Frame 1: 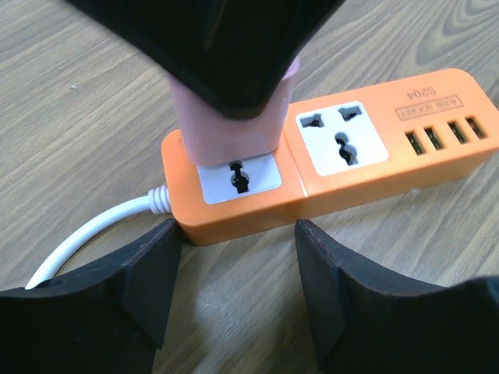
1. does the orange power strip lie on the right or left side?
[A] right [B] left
[A] right
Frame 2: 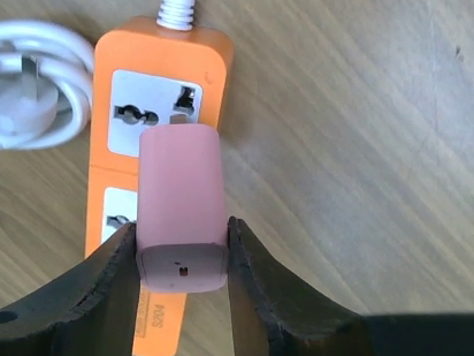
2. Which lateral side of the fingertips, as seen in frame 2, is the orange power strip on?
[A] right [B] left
[B] left
